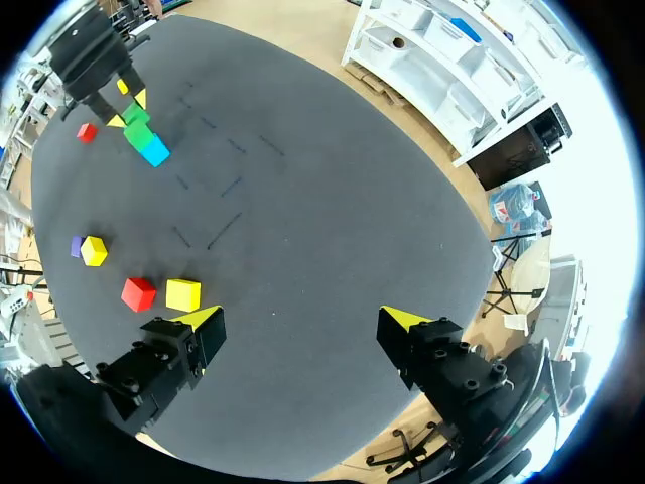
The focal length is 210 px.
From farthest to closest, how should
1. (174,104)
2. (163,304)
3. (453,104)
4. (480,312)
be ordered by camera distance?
(480,312) → (453,104) → (174,104) → (163,304)

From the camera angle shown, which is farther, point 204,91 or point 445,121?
point 445,121

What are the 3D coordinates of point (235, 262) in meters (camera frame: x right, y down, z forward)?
(-0.084, 0.030, 0.228)

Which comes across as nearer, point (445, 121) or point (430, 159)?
point (430, 159)

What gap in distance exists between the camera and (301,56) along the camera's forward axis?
1.166 meters

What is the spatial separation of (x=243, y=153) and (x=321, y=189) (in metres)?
0.110

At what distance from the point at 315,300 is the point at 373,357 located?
112 millimetres

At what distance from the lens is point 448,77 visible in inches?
39.92

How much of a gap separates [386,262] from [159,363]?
0.252 m

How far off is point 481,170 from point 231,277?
1.702 metres

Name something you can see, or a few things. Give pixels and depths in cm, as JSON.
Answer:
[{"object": "red cube", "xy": [137, 292], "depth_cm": 17.5}, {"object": "yellow cube", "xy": [183, 294], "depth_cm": 18.5}]

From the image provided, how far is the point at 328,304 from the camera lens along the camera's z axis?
0.775 ft

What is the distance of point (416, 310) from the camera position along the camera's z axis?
251 millimetres

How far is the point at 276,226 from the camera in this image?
0.791 ft

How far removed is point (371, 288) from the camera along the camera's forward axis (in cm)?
24.6

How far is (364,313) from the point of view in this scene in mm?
241

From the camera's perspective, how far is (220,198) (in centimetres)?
23.7

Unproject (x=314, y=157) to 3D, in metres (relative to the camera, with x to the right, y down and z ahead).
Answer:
(0.006, -0.099, 0.260)
